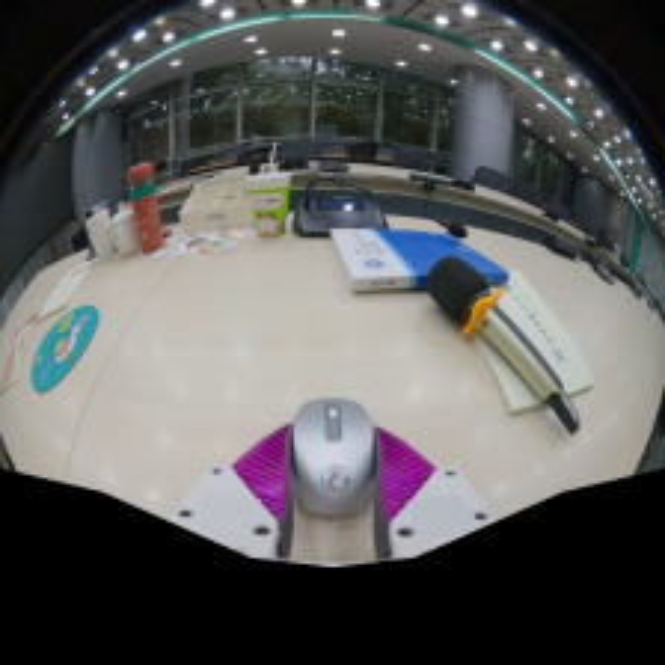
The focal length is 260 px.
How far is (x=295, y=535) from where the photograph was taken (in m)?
0.14

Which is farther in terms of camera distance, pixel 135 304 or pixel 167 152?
pixel 167 152

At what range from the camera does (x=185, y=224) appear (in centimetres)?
54.2

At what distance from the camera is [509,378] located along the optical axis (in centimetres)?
23.6

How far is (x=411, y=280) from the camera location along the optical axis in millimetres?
353

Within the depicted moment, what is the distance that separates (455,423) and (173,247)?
61.6 cm

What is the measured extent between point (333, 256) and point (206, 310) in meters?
0.24

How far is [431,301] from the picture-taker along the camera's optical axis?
0.35 meters

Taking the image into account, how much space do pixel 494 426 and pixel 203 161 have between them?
197.01 inches

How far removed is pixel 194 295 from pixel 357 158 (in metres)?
2.67

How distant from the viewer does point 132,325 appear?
0.29 meters

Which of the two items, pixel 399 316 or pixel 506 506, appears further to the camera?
pixel 399 316

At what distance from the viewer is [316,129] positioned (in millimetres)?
3754

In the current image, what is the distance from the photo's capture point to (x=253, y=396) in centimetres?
22.5

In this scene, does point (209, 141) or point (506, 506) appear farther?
point (209, 141)

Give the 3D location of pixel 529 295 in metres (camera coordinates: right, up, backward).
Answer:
(0.358, 0.066, -0.367)

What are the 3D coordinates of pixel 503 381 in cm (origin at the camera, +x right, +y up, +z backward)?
(18.4, -5.4, -23.3)

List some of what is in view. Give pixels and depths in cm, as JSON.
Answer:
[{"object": "blue-and-white book", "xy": [402, 256], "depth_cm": 39.8}, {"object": "pale table", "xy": [238, 342], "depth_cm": 27.6}, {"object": "grey computer mouse", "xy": [331, 452], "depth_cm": 13.0}]
